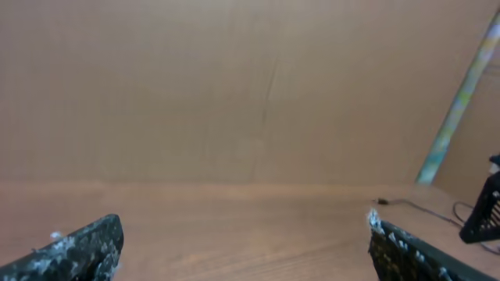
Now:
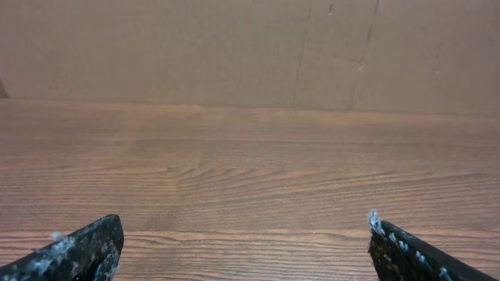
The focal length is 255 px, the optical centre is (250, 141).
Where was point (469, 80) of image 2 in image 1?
[341, 156]
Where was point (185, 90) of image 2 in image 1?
[87, 166]
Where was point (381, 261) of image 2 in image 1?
on the gripper
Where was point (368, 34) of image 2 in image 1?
[264, 121]
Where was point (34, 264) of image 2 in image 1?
on the gripper
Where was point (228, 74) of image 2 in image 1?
[136, 151]
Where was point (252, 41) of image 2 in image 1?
[161, 123]
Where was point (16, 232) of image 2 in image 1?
out of view
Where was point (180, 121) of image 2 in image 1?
[76, 203]
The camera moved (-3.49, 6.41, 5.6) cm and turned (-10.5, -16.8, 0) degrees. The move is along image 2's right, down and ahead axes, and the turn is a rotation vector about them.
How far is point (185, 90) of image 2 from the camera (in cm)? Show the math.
In image 1: (87, 166)
Lens distortion: small
With the camera's turn undone = (87, 166) rotated by (10.5, 16.8, 0) degrees = (178, 119)
Shift in y = 119 − 90 = 29 px
Pixels from centre = 119 − 141 = -22 px
Depth = (focal length × move down − pixels from centre × move ahead) / shift = (255 × 6.41 − (-22) × 5.6) / 29 = (1634.55 − (-123.2)) / 29 = 1757.75 / 29 = 60.6 cm
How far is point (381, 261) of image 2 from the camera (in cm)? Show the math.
In image 1: it moves with the camera, so can't triangulate
Estimated depth ≈ 8.9 cm
